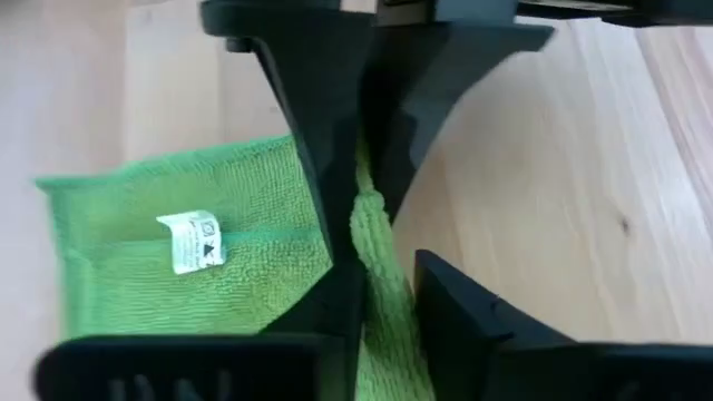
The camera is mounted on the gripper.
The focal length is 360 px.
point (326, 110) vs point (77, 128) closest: point (326, 110)
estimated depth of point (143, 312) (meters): 0.140
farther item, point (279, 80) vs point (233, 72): point (233, 72)
